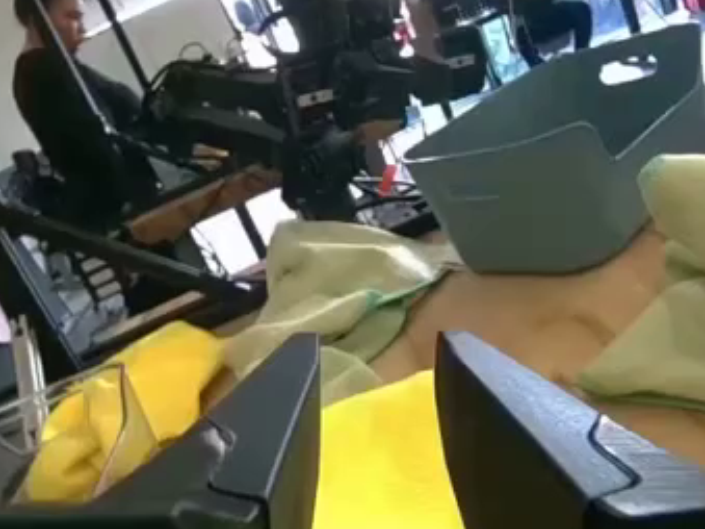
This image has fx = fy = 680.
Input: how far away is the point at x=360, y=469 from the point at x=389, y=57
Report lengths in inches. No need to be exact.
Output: 16 inches
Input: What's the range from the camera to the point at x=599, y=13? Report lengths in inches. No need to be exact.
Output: 183 inches
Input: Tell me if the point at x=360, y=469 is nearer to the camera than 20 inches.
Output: yes
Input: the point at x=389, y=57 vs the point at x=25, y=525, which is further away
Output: the point at x=389, y=57
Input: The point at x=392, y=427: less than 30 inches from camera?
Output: yes
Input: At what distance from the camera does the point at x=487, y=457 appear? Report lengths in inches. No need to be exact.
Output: 3 inches
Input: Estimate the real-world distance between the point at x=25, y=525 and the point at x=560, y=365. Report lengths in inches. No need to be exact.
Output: 17 inches
